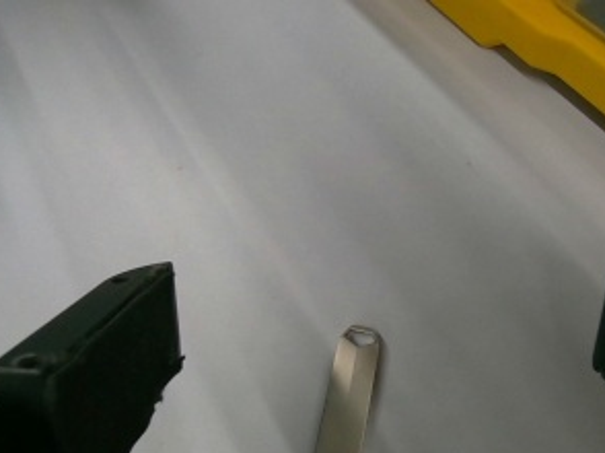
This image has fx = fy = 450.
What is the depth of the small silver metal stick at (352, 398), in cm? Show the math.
True size ≈ 1.3 cm
Edges: (325, 393), (372, 403)
Apparent size = √((372 - 325)² + (403 - 393)²) = 48 px
Distance from the camera = focal length · true size / apparent size = 450 · 1.3 / 48 = 12.2 cm
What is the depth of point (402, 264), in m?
0.143
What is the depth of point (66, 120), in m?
0.178
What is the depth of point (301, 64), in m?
0.186
